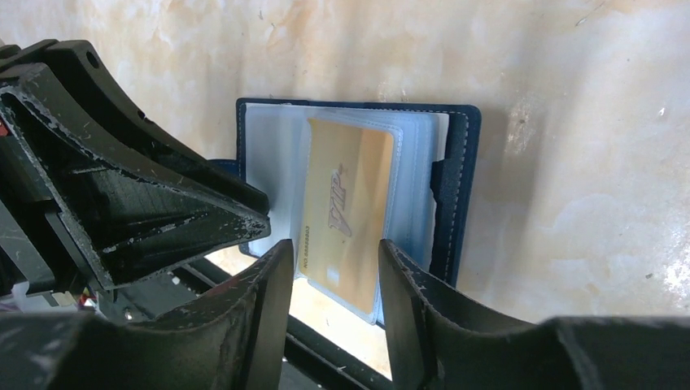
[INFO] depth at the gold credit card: 0.17 m
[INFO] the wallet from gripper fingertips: 0.06 m
